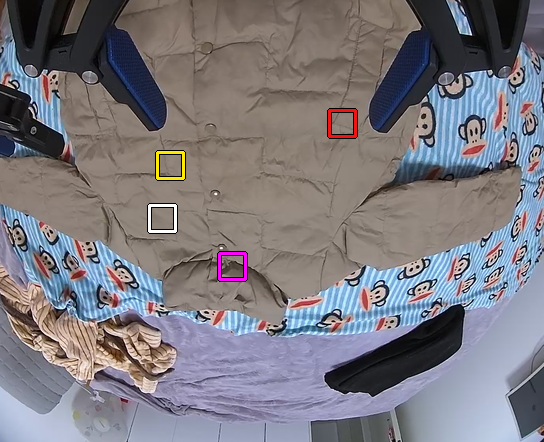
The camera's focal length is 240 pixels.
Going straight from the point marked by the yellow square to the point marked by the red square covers 24.5cm.
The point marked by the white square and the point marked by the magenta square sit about 14.5cm from each other.
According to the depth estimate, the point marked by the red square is 27.5cm from the camera.
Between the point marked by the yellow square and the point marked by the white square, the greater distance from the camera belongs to the point marked by the white square.
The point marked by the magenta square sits 41.0cm from the camera.
